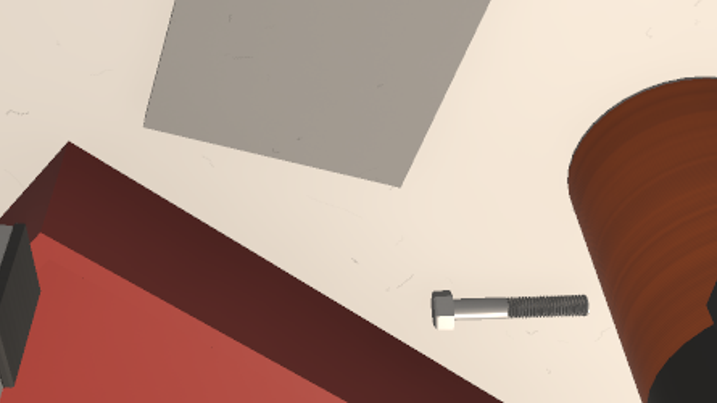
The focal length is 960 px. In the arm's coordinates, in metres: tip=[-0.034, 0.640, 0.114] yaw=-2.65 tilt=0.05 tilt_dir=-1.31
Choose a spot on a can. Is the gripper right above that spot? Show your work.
Can: at (679, 220)
Spot straight below the gripper: (350, 15)
Offset right in the picture ≈ 0.064 m
Offset up in the picture ≈ -0.023 m
Picture right, in the arm's axes = (cos(yaw), sin(yaw)) = (cos(-2.65), sin(-2.65)) = (-0.882, -0.472)
Picture up, in the arm's axes = (-sin(yaw), cos(yaw)) = (0.472, -0.882)
Move = offset right × picture right + offset up × picture up = 0.064 × (-0.882, -0.472) + (-0.023) × (0.472, -0.882) = (-0.067, -0.010) m
Goal = tip + move = (-0.034, 0.640) + (-0.067, -0.010) = (-0.101, 0.630) m
Length of the move = √((-0.067)² + (-0.010)²) = 0.068 m
Lined up (within 0.02 m)? 0.068 ≥ 0.02, so no
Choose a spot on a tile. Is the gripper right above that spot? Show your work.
Tile: at (316, 28)
Spot straight below the gripper: (350, 15)
Offset right in the picture ≈ -0.007 m
Offset up in the picture ≈ -0.003 m
Picture right, in the arm's axes = (cos(yaw), sin(yaw)) = (cos(-2.65), sin(-2.65)) = (-0.882, -0.472)
Picture up, in the arm's axes = (-sin(yaw), cos(yaw)) = (0.472, -0.882)
Move = offset right × picture right + offset up × picture up = -0.007 × (-0.882, -0.472) + (-0.003) × (0.472, -0.882) = (0.005, 0.006) m
Goal = tip + move = (-0.034, 0.640) + (0.005, 0.006) = (-0.029, 0.646) m
Length of the move = √(0.005² + 0.006²) = 0.008 m
Lined up (within 0.02 m)? 0.008 < 0.02, so yes
